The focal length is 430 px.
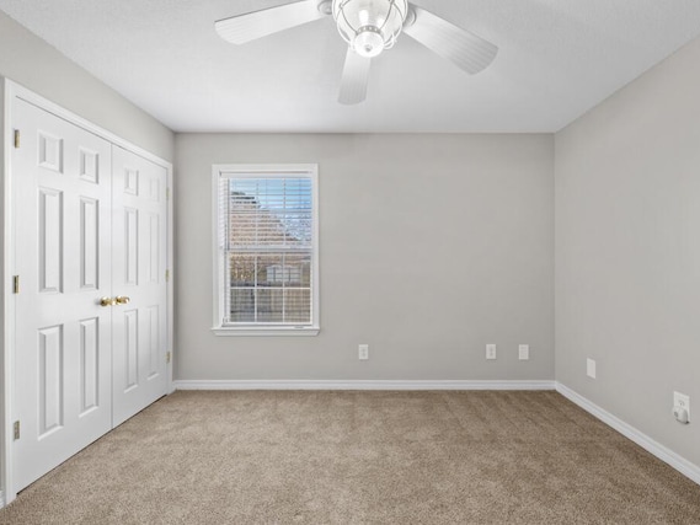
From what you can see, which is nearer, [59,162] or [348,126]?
[59,162]

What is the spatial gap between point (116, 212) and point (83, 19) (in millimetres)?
1247

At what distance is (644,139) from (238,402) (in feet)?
11.3

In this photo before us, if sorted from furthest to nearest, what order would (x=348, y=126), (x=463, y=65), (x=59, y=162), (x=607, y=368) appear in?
(x=348, y=126), (x=607, y=368), (x=59, y=162), (x=463, y=65)

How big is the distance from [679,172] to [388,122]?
206 cm

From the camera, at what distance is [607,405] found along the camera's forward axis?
3.04m

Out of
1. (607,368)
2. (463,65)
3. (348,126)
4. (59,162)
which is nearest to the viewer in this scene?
(463,65)

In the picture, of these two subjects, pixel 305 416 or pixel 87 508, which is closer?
pixel 87 508

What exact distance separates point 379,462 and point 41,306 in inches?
79.5

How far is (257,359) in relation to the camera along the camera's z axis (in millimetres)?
3918

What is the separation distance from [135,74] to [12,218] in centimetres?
117

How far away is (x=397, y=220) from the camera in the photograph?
389 cm

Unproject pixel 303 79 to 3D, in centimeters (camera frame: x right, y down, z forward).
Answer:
(-30, -117, 276)

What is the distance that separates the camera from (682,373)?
2333 mm

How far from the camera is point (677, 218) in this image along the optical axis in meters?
2.37

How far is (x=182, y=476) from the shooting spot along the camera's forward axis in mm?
2345

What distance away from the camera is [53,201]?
241cm

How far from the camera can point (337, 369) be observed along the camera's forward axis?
3904 millimetres

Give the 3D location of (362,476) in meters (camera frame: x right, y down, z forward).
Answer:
(0.07, 1.14, 2.30)

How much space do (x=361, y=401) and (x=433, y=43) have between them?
8.90ft

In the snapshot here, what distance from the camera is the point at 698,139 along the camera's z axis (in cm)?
222

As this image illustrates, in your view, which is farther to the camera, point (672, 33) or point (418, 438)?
point (418, 438)

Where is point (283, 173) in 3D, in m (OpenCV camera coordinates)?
(-0.60, -0.80, 3.94)
